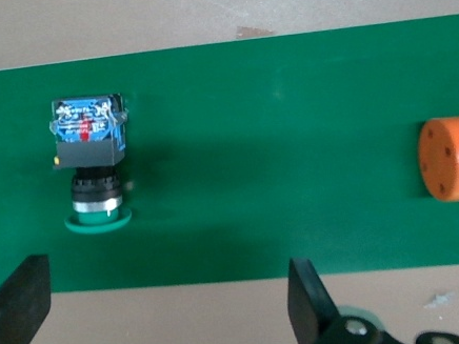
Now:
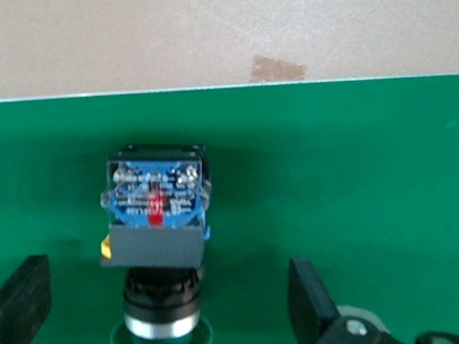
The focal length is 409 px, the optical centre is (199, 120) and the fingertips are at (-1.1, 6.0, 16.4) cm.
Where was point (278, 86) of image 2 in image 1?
[244, 41]
